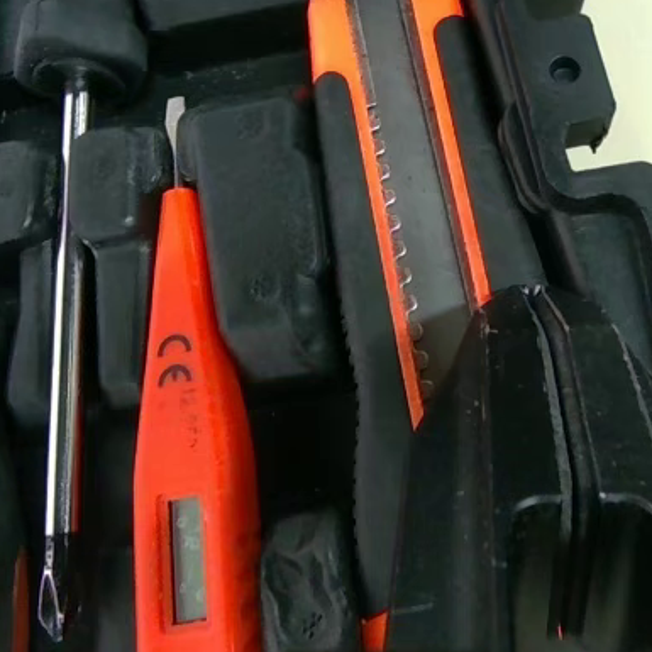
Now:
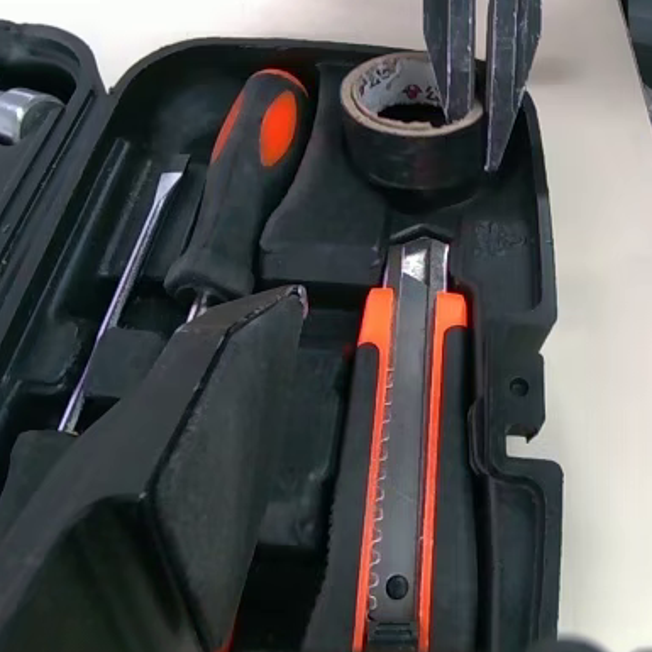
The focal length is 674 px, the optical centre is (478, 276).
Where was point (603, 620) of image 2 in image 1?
out of view
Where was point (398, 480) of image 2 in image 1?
[424, 249]
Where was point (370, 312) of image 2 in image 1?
[317, 30]
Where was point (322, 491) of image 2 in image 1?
[321, 292]
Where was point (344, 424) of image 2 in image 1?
[325, 194]
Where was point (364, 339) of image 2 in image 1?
[321, 70]
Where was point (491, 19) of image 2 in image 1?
out of view
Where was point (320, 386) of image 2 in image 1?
[276, 151]
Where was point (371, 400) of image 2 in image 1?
[354, 151]
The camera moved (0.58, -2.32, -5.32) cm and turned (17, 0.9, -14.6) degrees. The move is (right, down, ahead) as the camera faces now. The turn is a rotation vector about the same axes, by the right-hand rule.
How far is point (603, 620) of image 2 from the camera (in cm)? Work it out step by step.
Same point in image 1: out of view, so can't triangulate
Depth by eye ≈ 16.1 cm
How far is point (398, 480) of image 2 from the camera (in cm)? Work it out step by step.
Same point in image 1: (424, 249)
Lens distortion: small
Without the rotation = (424, 249) rotated by (-17, -0.9, 14.6) degrees = (394, 436)
Disparity in y = 436 - 480 = -44 px
Pixels from centre = 436 - 276 = 160 px
Depth = (focal length × move down - pixels from centre × move ahead) / disparity = (674 × (-2.32) - 160 × (-5.32)) / (-44) = (-1563.68 - (-851.2)) / (-44) = -712.48 / (-44) = 16.2 cm
